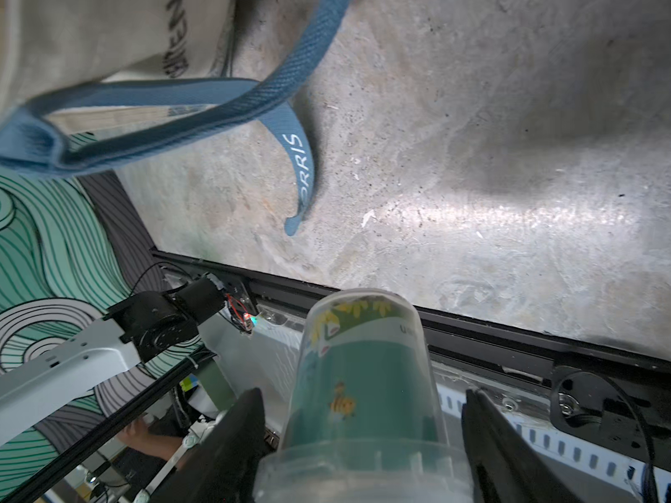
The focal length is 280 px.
Prompt: Give me the range from the camera to pixel (293, 57).
Response: about 13.9 centimetres

Prompt: what is distance of pixel (240, 260) to the camera
Response: about 43.5 centimetres

Prompt: Estimate depth: pixel (166, 467).
Response: about 94.6 centimetres

